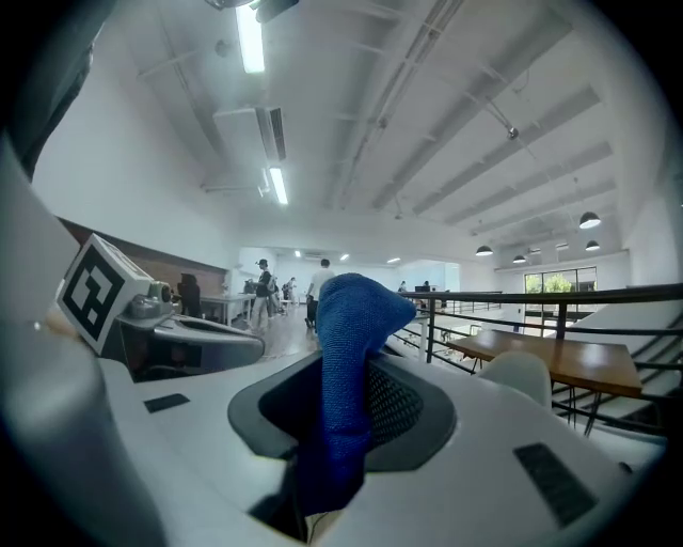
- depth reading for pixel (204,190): 246 cm
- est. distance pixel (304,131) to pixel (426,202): 372 cm
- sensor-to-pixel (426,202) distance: 419 cm
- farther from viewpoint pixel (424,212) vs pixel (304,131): Pixel (424,212)
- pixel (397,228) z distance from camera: 473 cm
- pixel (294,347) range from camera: 265 cm
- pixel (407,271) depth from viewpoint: 516 cm
